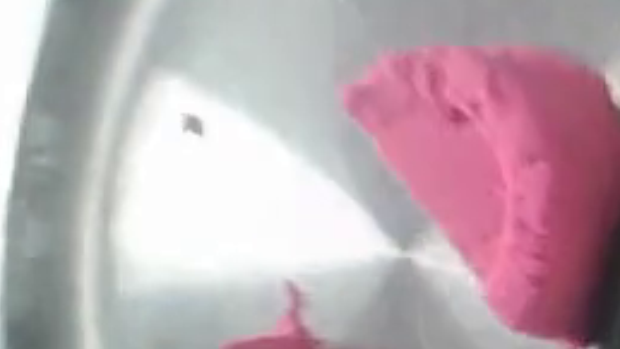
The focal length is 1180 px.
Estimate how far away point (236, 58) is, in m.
0.301
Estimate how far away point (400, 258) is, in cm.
26.5
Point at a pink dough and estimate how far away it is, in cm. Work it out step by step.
Pixel: (551, 179)
Endpoints: (444, 229), (612, 106)
Size in the image = sqrt((612 - 444)^2 + (229 - 106)^2) = 208 px
Real size: about 4.1 cm
Distance = focal length * real size / size in the image = 1180 * 4.1 / 208 = 23.3 cm
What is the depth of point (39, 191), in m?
0.324
